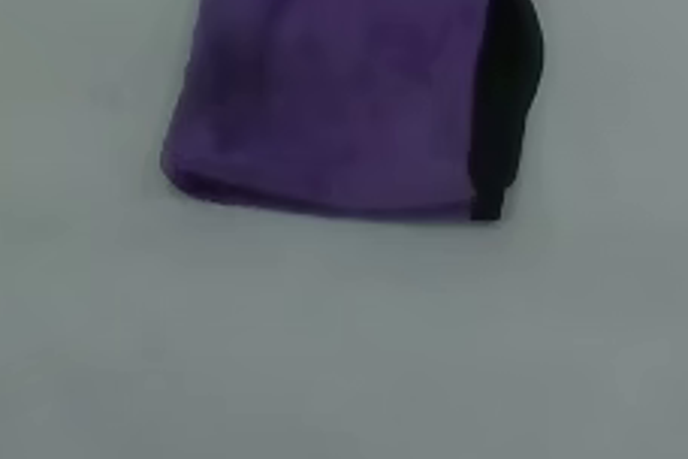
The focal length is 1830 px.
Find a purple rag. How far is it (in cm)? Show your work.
Pixel: (366, 49)
Endpoints: (204, 2), (542, 67)
Size in pixels = sqrt((542 - 204)^2 + (67 - 2)^2) = 344 px
Real size ≈ 11.4 cm
Distance = focal length * real size / size in pixels = 1830 * 11.4 / 344 = 60.6 cm
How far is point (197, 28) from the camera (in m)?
0.609
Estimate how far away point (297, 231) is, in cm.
57.0
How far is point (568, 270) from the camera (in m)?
0.555
